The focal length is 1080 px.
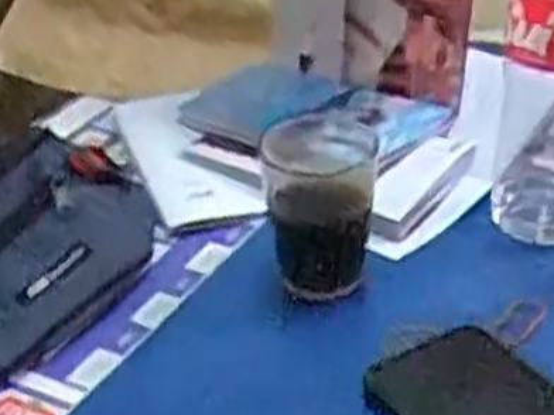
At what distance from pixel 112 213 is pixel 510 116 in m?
0.249

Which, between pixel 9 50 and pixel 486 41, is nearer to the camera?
pixel 486 41

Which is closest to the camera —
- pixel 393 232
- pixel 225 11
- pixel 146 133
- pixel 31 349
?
pixel 31 349

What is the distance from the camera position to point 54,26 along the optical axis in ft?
2.911

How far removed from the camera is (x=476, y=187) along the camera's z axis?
706mm

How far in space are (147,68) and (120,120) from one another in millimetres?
83

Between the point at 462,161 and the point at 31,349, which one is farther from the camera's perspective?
the point at 462,161

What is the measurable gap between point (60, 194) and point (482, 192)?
26.6 centimetres

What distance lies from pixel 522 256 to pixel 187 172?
0.234 m

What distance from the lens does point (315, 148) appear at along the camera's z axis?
63.0 cm

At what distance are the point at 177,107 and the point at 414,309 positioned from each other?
0.280 meters

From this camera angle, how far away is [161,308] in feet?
2.068

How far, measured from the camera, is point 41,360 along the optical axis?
0.588 m

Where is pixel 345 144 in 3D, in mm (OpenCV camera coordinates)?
(39, -36, 623)

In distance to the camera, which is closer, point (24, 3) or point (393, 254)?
point (393, 254)

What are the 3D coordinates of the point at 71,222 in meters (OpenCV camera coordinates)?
(-0.120, 0.009, 0.635)

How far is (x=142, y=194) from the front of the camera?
2.319ft

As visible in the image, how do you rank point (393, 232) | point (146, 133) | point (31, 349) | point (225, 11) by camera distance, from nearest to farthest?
point (31, 349) → point (393, 232) → point (146, 133) → point (225, 11)

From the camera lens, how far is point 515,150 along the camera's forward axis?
26.82 inches

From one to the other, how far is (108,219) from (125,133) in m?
0.160

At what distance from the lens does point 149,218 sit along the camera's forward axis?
69.0 centimetres

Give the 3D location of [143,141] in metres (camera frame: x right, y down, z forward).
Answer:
(-0.095, -0.047, 0.780)

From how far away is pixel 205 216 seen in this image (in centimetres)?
69.6
